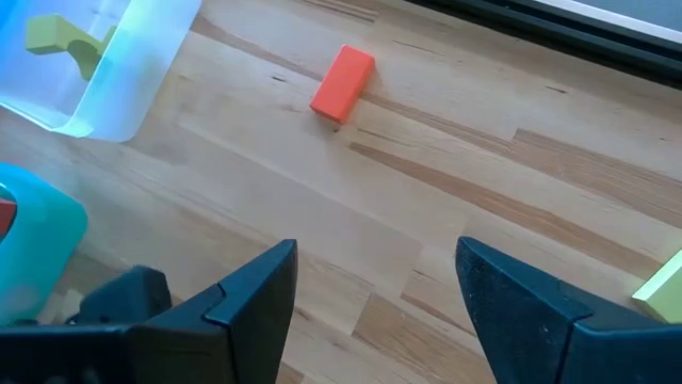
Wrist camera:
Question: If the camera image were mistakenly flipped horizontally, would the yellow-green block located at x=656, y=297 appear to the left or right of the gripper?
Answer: left

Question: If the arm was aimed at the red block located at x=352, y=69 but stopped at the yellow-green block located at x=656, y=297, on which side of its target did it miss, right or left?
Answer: right

